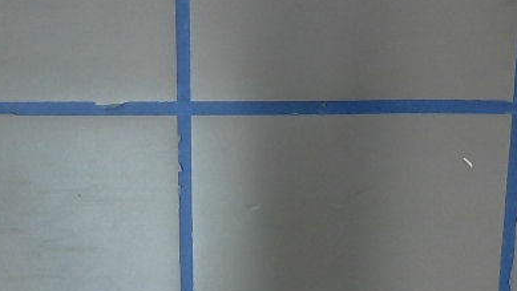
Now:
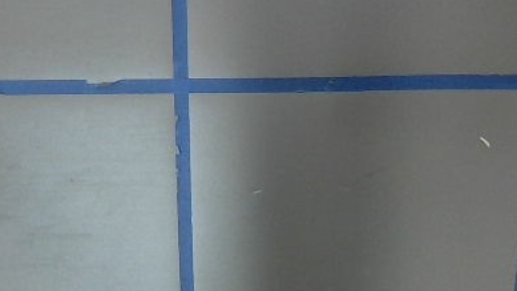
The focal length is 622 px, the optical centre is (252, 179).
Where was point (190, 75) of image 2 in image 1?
[193, 98]
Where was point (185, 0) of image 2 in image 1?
[188, 29]
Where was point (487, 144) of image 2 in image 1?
[470, 164]
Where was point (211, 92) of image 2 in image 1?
[213, 114]
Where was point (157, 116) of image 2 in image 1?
[161, 136]
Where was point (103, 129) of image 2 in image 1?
[109, 148]
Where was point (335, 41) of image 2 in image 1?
[328, 68]
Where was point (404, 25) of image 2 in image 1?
[392, 54]
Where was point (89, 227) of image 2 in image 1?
[95, 241]
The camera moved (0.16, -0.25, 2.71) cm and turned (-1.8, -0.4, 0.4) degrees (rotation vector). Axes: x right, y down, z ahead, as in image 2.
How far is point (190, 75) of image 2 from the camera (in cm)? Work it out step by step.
Match in image 1: (193, 98)
Lens distortion: small
With the camera's turn undone = (193, 98) rotated by (1.8, 0.4, -0.4) degrees = (196, 78)
Shift in x = 196 - 190 = 6 px, too small to triangulate
Depth ≈ 41.4 cm
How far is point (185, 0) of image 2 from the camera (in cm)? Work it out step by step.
Match in image 1: (188, 29)
Lens distortion: small
With the camera's turn undone = (188, 29) rotated by (1.8, 0.4, -0.4) degrees = (191, 9)
Shift in y = 9 - 0 = 9 px, too small to triangulate
Depth ≈ 40.4 cm
